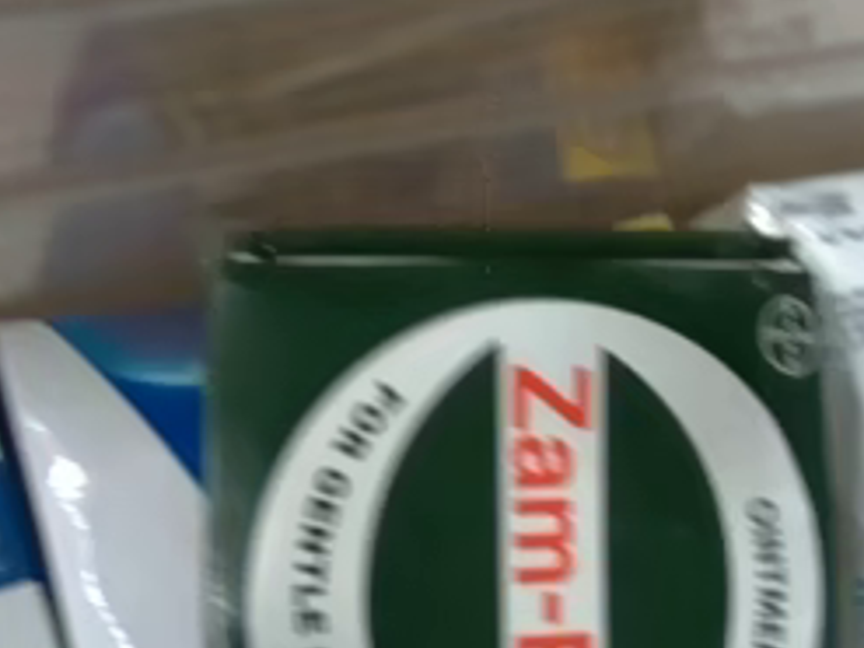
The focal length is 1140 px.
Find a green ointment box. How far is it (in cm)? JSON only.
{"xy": [519, 534], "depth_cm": 10.5}
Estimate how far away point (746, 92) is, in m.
0.175
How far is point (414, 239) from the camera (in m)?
0.107
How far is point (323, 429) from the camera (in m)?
0.103
